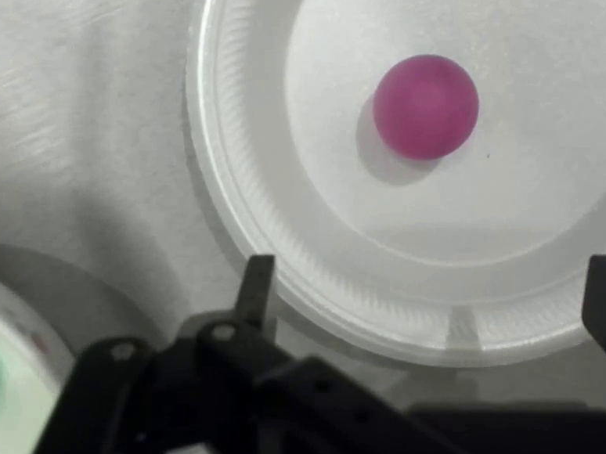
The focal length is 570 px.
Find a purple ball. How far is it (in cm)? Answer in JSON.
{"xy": [424, 95], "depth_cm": 20.3}
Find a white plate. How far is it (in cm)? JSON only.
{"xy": [594, 12], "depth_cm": 23.5}
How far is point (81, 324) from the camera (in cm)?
23.8
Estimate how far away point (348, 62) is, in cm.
22.7
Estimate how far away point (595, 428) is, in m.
0.092
